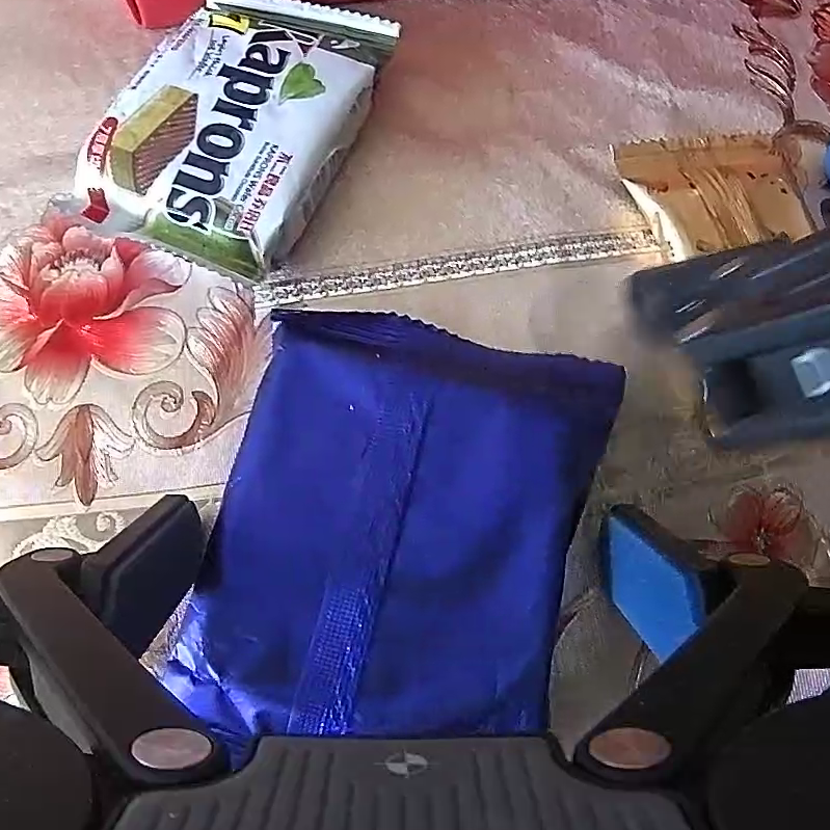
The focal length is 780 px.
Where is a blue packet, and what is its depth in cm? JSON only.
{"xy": [408, 524], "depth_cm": 14.2}
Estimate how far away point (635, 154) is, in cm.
19.0
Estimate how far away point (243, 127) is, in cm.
17.8
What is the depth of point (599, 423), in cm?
15.3
